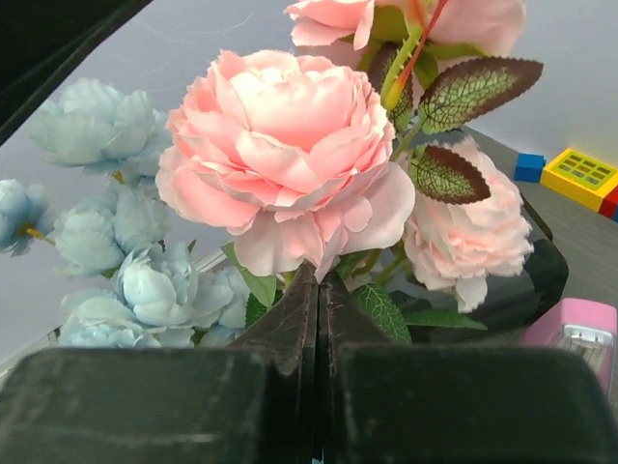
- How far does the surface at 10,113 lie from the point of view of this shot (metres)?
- I'd say 0.114 metres.
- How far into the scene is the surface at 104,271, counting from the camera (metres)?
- The camera is 0.233 metres from the surface at 104,271.
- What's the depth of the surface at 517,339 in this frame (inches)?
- 19.8 inches from the camera.
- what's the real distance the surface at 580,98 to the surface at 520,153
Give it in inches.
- Roughly 5.6 inches in a straight line.
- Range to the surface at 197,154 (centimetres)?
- Around 12.1 centimetres.
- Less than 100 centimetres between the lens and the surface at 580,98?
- Yes
